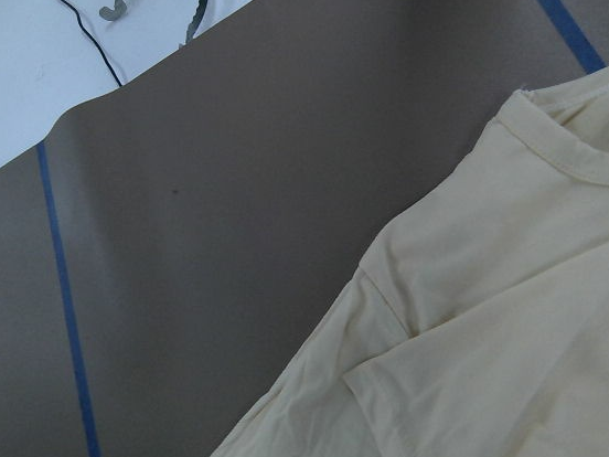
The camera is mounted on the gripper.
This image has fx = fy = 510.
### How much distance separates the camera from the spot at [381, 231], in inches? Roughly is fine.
about 12 inches

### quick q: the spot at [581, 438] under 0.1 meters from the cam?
no

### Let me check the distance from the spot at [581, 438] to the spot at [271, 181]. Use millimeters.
about 233 millimeters

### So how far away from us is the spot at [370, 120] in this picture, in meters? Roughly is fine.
about 0.34 meters

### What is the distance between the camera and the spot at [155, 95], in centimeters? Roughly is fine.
about 42 centimeters

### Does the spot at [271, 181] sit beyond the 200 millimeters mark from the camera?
yes

